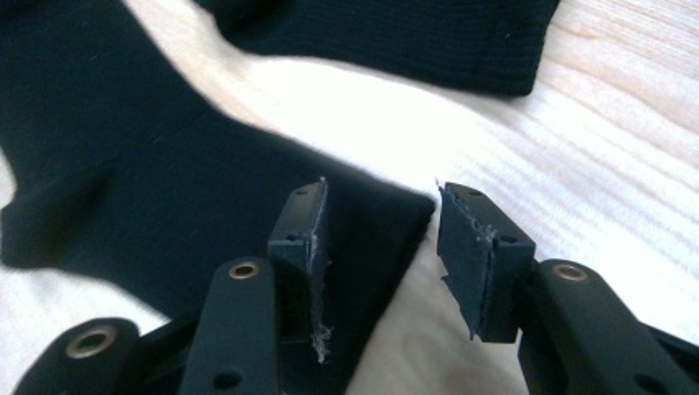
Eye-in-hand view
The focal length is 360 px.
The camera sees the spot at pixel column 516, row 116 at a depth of 0.128 meters.
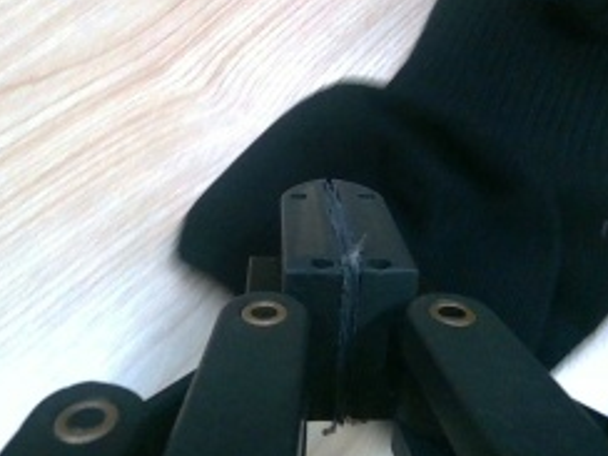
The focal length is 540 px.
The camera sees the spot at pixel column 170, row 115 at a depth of 0.163 meters.
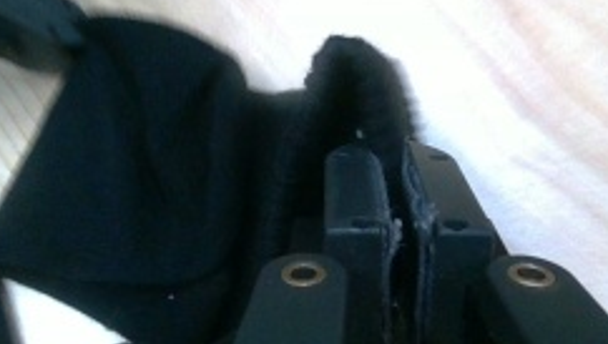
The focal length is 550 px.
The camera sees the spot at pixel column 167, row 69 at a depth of 0.181 meters.
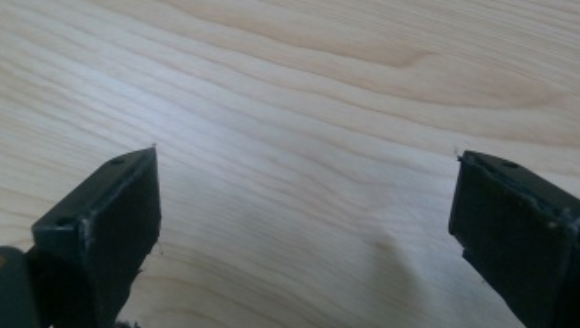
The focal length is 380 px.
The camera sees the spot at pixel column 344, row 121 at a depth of 0.140 meters.
